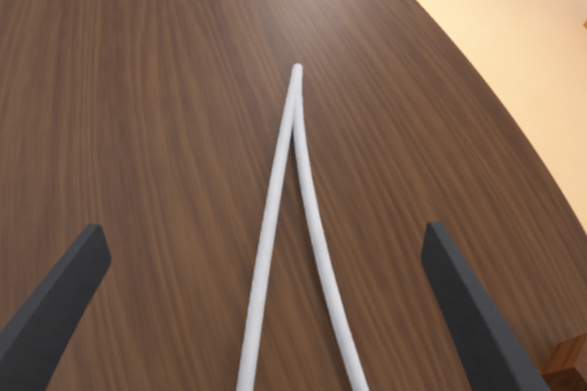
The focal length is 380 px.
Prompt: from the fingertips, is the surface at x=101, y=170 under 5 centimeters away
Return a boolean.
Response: False

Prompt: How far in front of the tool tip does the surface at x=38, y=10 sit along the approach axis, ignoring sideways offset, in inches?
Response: 6.2

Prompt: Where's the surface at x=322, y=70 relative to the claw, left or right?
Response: right

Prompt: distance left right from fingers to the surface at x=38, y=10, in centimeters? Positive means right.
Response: -17.1

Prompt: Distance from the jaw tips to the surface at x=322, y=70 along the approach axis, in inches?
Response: 6.0

